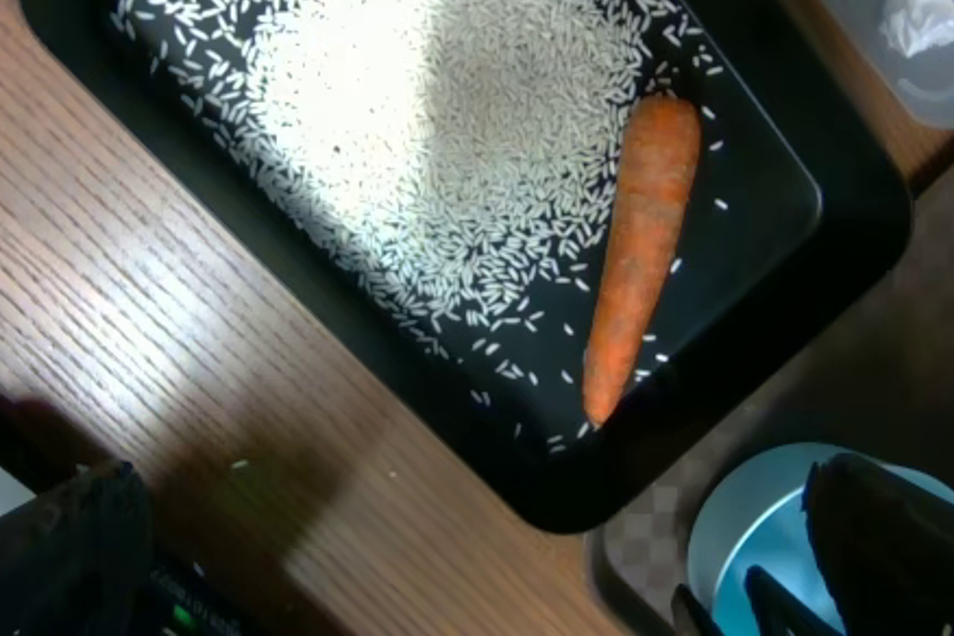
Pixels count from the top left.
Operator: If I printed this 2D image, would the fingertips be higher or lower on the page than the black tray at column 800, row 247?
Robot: lower
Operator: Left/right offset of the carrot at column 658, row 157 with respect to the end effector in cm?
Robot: right by 7
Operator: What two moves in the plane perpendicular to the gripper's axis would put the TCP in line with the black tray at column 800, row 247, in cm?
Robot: right by 14 / down by 6
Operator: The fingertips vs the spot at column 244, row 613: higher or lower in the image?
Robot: higher
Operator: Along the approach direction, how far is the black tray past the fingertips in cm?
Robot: 19
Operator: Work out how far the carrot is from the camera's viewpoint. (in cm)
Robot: 25
